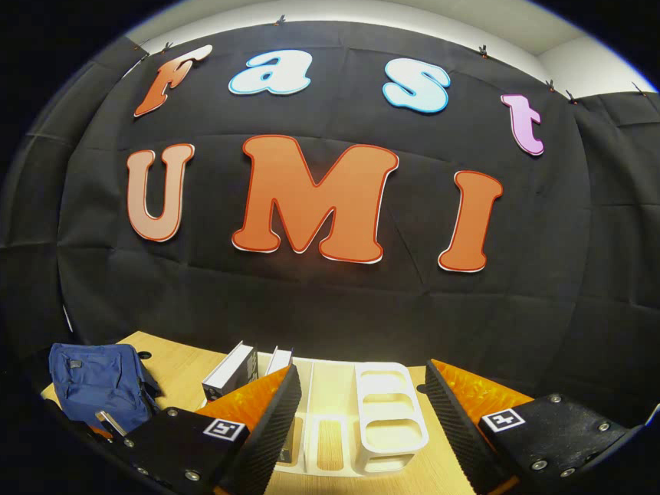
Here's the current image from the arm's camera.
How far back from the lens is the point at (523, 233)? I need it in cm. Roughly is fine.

54 cm

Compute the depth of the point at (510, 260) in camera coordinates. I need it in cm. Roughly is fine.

56 cm

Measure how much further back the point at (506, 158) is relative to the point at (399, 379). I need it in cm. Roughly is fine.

14 cm

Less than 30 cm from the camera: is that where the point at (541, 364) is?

No

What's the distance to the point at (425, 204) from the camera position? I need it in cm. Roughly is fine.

53 cm

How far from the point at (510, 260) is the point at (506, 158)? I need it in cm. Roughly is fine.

34 cm

